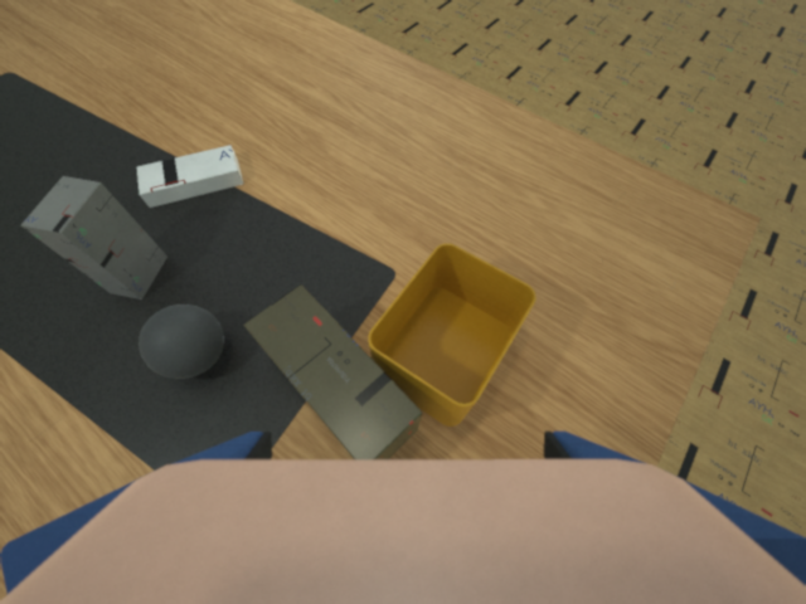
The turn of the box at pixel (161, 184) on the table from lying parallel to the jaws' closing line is 21°.
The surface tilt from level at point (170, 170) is 0°.
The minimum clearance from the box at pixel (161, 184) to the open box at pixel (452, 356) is 9.2 in.
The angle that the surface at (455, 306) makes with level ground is 0°.
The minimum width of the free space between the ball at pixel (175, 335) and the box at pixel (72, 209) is 2.1 in.
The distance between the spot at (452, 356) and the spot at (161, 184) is 13.1 in.
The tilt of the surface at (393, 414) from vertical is 90°.
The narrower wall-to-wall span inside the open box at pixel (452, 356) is 3.2 in.
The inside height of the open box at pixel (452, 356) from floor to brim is 2.6 in.
